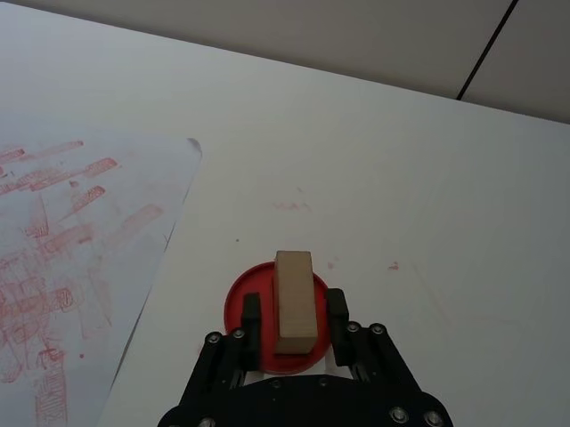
which one is more distant the stamp located at 294,300 or point 337,271
Answer: Point 337,271.
If you measured straight from the stamp located at 294,300 to point 74,169 with a ruler, what would you get? Give it in cm. No need to be exact. Write numbers in words.
Answer: Twenty centimetres.
What's the distance from my viewpoint to point 170,277? Give it in cm. No need to be exact. Write numbers in words.
Answer: Twenty-two centimetres.
